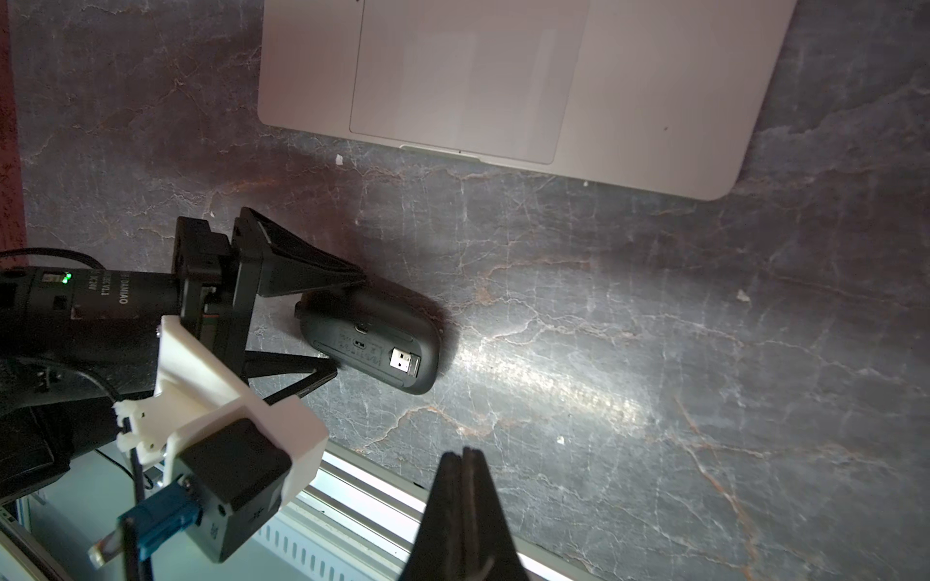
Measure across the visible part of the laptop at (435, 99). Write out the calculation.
Physical size: about 30.4 cm
Endpoints: (258, 99), (762, 99)
Apparent size = 762 - 258 = 504 px
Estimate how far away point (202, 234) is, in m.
0.173
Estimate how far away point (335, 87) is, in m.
0.220
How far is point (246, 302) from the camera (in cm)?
16.3
